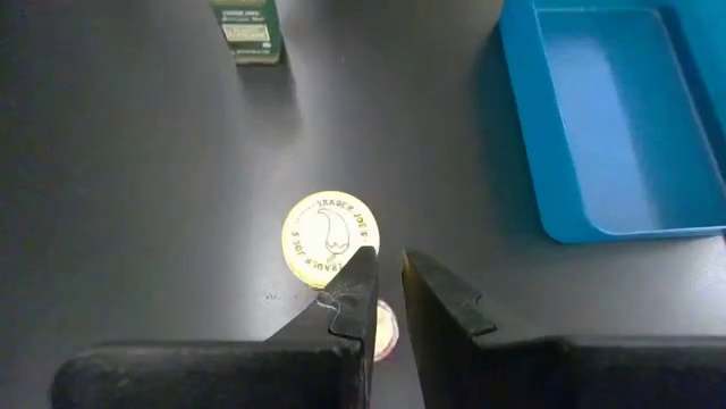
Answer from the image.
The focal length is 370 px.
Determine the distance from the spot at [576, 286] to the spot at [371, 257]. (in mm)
259
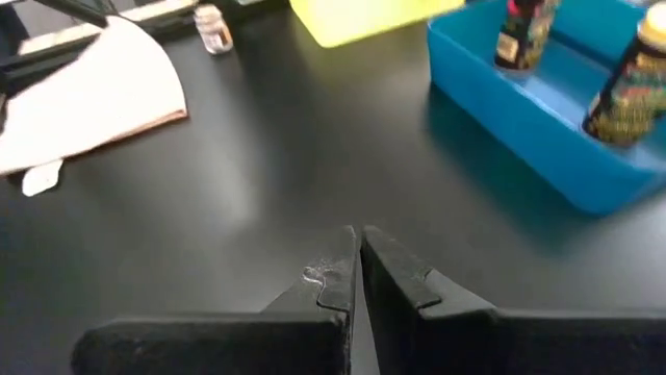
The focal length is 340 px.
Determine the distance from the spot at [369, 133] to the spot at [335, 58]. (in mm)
160
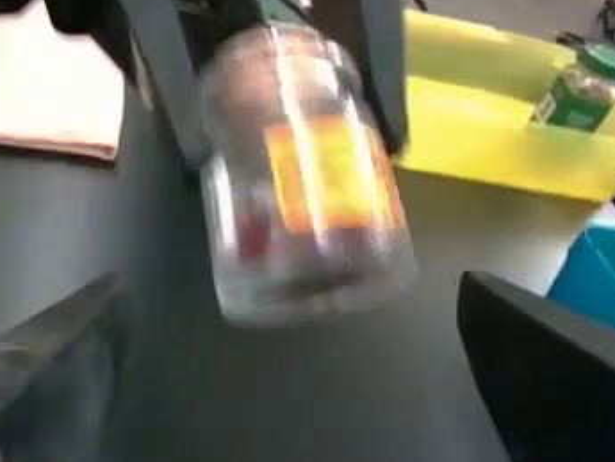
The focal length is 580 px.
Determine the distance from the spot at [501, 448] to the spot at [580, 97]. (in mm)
329
